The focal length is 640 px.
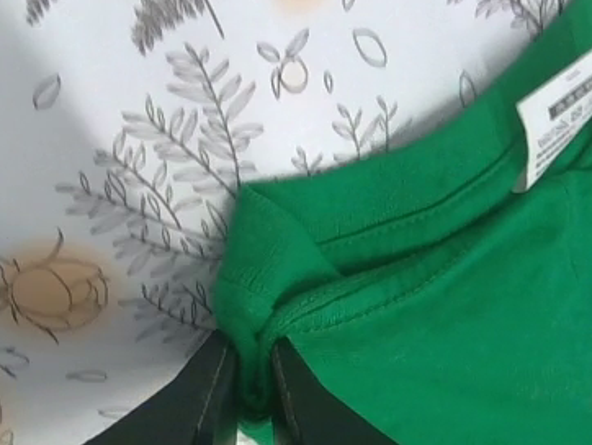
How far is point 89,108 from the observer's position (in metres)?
0.115

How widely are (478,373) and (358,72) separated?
105mm

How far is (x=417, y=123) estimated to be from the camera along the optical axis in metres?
0.153

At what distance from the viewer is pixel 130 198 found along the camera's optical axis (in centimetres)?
12.5

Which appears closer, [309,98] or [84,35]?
[84,35]

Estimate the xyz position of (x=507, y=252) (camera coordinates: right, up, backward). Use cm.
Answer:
(5.8, -0.9, -18.1)

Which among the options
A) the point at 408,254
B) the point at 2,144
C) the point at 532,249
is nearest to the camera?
the point at 2,144

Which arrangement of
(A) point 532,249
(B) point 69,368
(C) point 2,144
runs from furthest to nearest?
(A) point 532,249
(B) point 69,368
(C) point 2,144

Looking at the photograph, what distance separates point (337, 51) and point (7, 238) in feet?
0.248

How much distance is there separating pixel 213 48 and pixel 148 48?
13mm

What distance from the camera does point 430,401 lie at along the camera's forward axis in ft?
0.626

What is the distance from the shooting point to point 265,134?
13.5 cm

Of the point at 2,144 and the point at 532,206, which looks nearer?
the point at 2,144

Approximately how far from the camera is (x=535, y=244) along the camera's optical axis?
0.185 metres

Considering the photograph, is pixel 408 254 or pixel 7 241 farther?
pixel 408 254

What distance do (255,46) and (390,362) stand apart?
91 mm

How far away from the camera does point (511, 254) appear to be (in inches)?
7.16

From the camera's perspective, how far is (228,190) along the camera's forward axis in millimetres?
135

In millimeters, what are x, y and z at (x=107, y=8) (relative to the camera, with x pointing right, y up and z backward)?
(-33, 37, -111)

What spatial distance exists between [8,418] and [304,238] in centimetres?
7.4

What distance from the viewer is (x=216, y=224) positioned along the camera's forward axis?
13.7 centimetres

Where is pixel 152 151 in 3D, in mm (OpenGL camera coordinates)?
(-28, 14, -124)

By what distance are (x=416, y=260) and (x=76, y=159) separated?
87 millimetres
